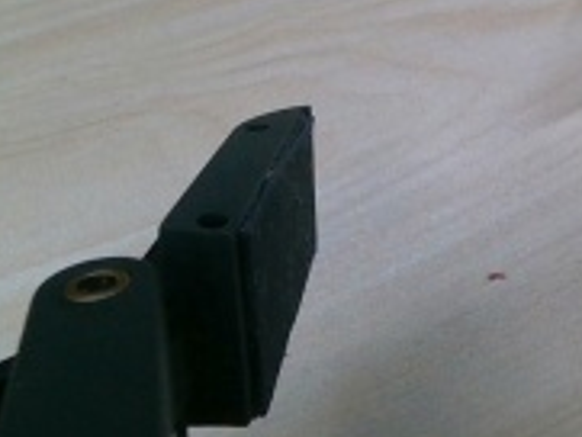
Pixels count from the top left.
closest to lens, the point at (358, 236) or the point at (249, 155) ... The point at (249, 155)
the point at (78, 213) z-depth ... 16 cm
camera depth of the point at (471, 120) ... 16 cm
